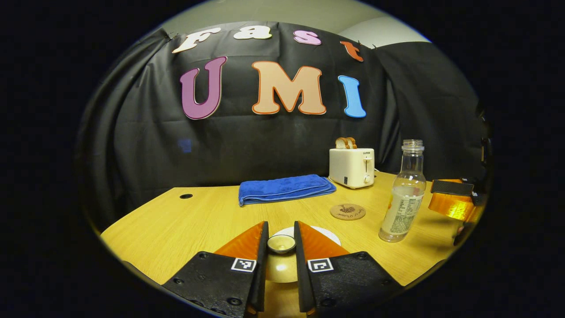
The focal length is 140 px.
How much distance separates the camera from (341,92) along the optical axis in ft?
2.029

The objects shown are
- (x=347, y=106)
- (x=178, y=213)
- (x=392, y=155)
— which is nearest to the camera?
(x=178, y=213)

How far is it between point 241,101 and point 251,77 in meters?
0.145

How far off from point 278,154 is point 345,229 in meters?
0.455

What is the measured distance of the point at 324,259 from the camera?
0.065 metres

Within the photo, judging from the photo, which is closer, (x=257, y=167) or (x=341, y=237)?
(x=341, y=237)

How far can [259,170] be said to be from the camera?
0.621 m

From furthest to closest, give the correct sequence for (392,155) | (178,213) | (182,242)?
1. (392,155)
2. (178,213)
3. (182,242)

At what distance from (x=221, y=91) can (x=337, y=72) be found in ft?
2.053

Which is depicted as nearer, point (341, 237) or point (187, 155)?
point (341, 237)

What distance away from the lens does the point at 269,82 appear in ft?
1.775

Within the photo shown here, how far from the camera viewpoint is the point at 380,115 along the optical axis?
67.3cm

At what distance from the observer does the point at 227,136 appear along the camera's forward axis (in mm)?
563

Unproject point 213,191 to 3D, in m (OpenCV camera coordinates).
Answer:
(-0.281, 0.139, 0.534)

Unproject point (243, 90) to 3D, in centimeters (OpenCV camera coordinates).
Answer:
(-16.6, -35.7, 53.5)

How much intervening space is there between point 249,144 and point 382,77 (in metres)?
1.059

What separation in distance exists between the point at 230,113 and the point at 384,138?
2.824 ft

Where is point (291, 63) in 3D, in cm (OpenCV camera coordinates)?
(5.5, -56.8, 55.0)

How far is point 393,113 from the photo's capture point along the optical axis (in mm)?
649

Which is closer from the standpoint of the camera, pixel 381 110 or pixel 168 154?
pixel 168 154

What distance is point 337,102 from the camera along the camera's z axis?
62.4 centimetres

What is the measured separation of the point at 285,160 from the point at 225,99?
0.411 metres

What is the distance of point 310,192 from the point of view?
1.511 ft
